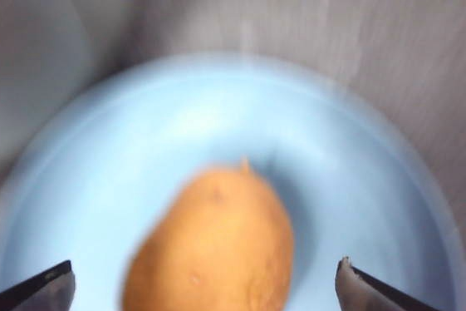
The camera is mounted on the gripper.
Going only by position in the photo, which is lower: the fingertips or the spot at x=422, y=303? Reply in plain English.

In the photo, the spot at x=422, y=303 appears lower than the fingertips.

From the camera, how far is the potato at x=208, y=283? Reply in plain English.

The depth is 124mm.

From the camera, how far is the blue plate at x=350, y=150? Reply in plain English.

The depth is 174mm.

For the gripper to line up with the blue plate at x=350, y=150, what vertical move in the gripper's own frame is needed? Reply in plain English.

Approximately 31mm up.

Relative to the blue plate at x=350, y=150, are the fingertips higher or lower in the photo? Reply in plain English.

The fingertips are lower in the photo.

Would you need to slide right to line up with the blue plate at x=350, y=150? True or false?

True

